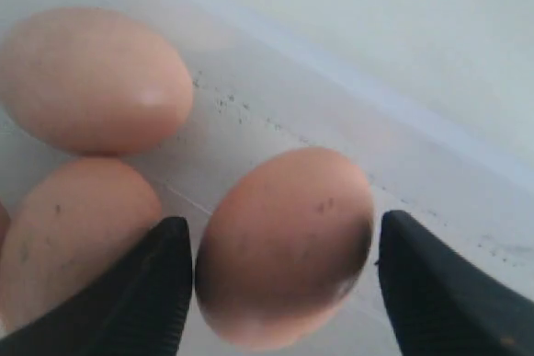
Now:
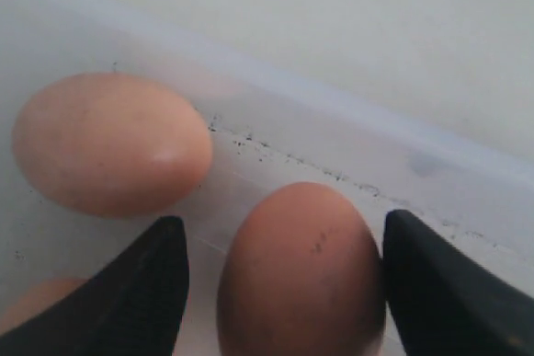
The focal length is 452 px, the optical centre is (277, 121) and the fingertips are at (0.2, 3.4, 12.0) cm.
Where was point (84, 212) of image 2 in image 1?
[61, 148]
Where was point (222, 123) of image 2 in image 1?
[207, 79]
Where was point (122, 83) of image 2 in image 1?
[112, 21]
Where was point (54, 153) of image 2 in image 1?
[36, 83]
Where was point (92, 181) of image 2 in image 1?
[72, 117]
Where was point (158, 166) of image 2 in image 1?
[140, 110]
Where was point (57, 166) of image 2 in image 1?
[37, 97]
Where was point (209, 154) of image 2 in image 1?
[190, 108]
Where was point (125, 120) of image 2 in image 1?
[111, 59]
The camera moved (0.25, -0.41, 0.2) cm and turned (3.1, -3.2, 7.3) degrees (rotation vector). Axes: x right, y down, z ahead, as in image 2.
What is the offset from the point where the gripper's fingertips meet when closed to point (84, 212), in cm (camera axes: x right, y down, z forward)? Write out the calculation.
In image 1: (61, 148)
Lens distortion: small
With the camera's turn undone = (61, 148) rotated by (-3.1, 3.2, -7.3) degrees = (97, 197)
Shift in y = 197 - 212 = -15 px
Pixels from centre = 197 - 121 = 76 px
Depth = (focal length * move down - pixels from centre * move ahead) / shift = (452 * (-0.41) - 76 * 0.2) / (-15) = (-185.32 - 15.2) / (-15) = -200.52 / (-15) = 13.4 cm
Right of the camera = (x - centre x) * depth / focal length = (84 - 277) * 13.4 / 452 = -5.7 cm
Down from the camera = (y - centre y) * depth / focal length = (212 - 121) * 13.4 / 452 = 2.7 cm
Offset = (right, down, depth) - fingertips = (-5.7, 2.7, 13.4) - (0.2, 3.4, 12.0) = (-5.9, -0.7, 1.4) cm
If I closed now, would that point be between the fingertips? no
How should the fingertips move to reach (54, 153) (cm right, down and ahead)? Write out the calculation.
In image 1: (36, 83)
Lens distortion: small
With the camera's turn undone = (36, 83) rotated by (-3.1, 3.2, -7.3) degrees = (67, 137)
Shift in y = 137 - 153 = -16 px
Pixels from centre = 137 - 121 = 16 px
Depth = (focal length * move down - pixels from centre * move ahead) / shift = (452 * (-0.41) - 16 * 0.2) / (-16) = (-185.32 - 3.2) / (-16) = -188.52 / (-16) = 11.8 cm
Right of the camera = (x - centre x) * depth / focal length = (54 - 277) * 11.8 / 452 = -5.8 cm
Down from the camera = (y - centre y) * depth / focal length = (153 - 121) * 11.8 / 452 = 0.8 cm
Offset = (right, down, depth) - fingertips = (-5.8, 0.8, 11.8) - (0.2, 3.4, 12.0) = (-6.0, -2.6, -0.2) cm
If I closed now, would that point be between the fingertips? no
